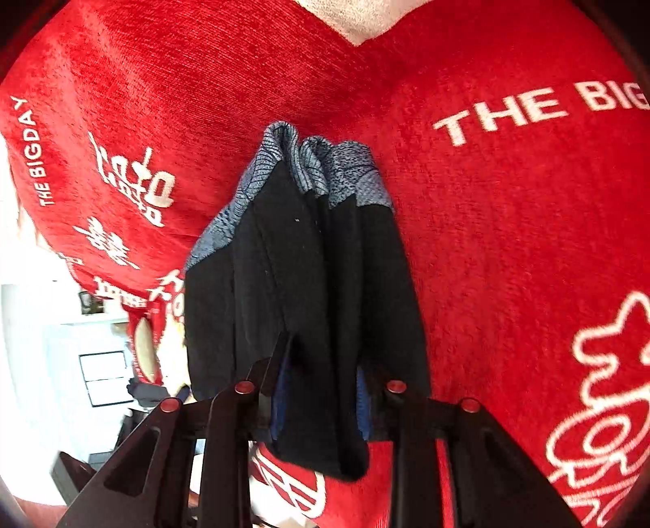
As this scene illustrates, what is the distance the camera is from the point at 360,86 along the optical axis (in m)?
0.164

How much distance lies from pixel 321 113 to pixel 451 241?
160mm

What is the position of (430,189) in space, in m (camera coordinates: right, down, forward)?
(0.081, -0.062, 0.160)

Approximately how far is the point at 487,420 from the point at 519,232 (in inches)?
4.53

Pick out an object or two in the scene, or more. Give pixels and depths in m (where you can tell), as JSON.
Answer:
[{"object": "pants", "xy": [308, 284]}, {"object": "red blanket", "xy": [507, 243], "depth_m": 0.120}, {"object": "pale cloth", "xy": [353, 20]}]

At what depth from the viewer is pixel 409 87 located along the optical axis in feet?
0.512

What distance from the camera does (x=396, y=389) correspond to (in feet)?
0.262

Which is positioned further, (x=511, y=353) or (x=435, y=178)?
(x=435, y=178)

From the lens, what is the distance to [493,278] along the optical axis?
0.415 ft

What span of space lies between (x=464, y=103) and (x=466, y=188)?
73 mm

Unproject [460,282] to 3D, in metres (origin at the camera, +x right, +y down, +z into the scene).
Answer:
(0.092, 0.005, 0.143)

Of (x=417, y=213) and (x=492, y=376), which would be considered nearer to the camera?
(x=492, y=376)

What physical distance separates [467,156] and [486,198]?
34mm

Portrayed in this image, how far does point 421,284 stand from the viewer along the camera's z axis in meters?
0.165

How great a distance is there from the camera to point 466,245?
0.141 meters

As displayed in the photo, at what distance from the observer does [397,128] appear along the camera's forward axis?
17.5 cm

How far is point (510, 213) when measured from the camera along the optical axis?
11.8 centimetres
